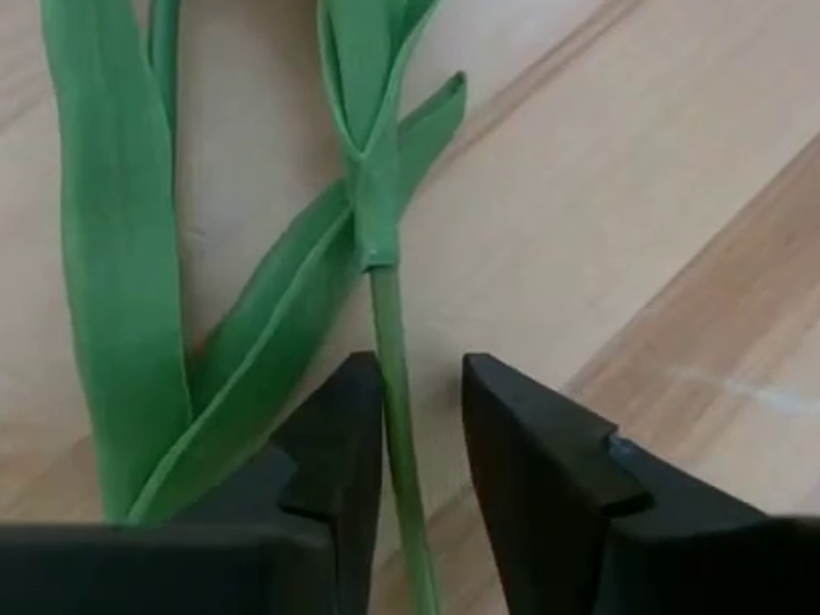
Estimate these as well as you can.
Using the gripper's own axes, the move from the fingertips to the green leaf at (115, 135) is 43 mm to the left, 43 mm up and 5 mm back.
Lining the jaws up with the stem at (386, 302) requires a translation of 5 mm to the left and 17 mm up.
